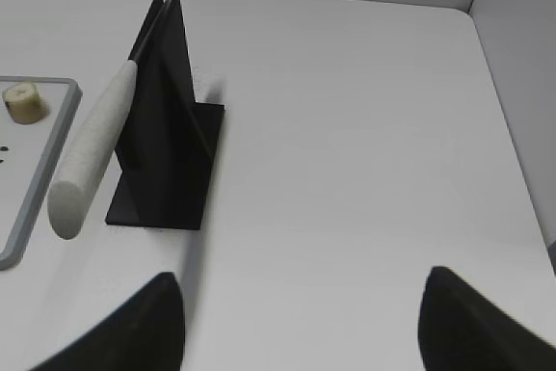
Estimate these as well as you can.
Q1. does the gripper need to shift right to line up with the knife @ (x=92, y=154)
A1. no

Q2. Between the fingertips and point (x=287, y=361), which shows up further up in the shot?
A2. In the shot, the fingertips appear further up.

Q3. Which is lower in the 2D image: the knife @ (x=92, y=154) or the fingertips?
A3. The fingertips are lower in the 2D image.

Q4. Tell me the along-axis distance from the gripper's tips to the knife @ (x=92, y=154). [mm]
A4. 145 millimeters from the fingertips.

